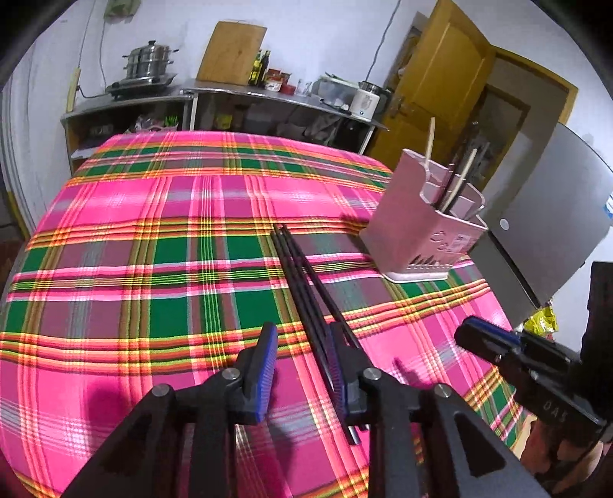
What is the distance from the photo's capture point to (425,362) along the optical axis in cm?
21.6

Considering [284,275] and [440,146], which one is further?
[440,146]

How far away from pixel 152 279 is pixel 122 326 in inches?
2.15

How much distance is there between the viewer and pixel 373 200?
421mm

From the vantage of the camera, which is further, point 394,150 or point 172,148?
point 394,150

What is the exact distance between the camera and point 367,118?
3.719 feet

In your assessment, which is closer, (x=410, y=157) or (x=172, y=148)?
(x=410, y=157)

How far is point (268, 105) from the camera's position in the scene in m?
1.218

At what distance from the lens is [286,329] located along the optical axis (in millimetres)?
201

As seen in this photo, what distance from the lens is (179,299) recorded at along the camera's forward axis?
0.185m

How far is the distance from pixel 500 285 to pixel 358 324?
3.690ft

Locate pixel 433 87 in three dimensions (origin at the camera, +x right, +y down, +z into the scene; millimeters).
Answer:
(887, -1241, 1071)

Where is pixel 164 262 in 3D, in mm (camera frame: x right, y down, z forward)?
(-136, -5, 202)

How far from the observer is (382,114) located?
1.206 metres

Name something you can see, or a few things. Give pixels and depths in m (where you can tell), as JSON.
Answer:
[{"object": "shiny steel pot", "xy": [147, 61]}, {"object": "worktop", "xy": [115, 268], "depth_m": 0.176}, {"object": "wooden board", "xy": [231, 51]}, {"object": "woven plaid tablecloth", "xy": [160, 268], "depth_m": 0.197}]

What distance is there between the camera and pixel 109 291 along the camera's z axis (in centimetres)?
16.0

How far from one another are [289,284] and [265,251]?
48 millimetres

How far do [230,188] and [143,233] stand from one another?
0.142m
